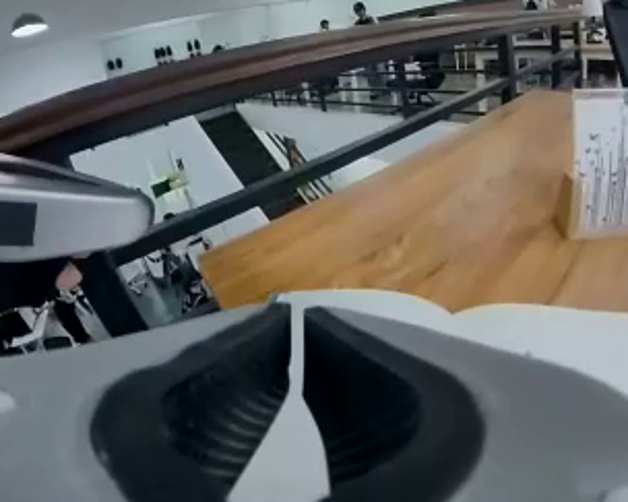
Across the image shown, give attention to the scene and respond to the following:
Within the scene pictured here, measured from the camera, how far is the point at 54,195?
0.343 feet

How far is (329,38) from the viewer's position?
1.455 feet

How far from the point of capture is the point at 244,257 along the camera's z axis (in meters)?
0.356

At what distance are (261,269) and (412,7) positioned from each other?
618.7cm

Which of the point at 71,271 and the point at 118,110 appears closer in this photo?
the point at 71,271

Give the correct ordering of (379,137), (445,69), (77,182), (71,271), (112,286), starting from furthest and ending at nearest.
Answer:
(445,69)
(379,137)
(112,286)
(71,271)
(77,182)

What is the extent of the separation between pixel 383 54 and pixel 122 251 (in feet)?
1.912

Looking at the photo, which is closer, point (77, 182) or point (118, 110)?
point (77, 182)

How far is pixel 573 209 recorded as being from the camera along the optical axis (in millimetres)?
266

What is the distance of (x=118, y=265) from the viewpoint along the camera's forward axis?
1.439ft

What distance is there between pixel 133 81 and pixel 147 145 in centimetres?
507.3

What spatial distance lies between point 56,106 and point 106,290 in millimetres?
277

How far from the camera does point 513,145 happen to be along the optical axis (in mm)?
468

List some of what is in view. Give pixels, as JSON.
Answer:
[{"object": "open pages", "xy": [534, 341]}]

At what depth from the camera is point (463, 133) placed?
553 millimetres

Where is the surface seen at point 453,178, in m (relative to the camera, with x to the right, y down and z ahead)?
(0.199, -0.094, 0.419)

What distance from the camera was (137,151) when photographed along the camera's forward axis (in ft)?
14.623

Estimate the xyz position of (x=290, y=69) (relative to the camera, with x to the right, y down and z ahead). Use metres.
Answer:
(-0.035, -0.278, 0.425)
